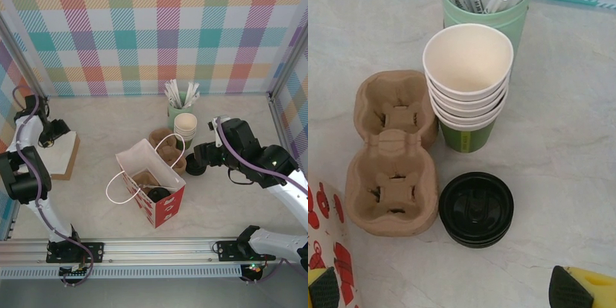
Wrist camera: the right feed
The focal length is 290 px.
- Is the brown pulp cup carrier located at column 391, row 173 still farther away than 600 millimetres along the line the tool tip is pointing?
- No
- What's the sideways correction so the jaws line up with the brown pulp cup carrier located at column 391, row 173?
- Left by 6 centimetres
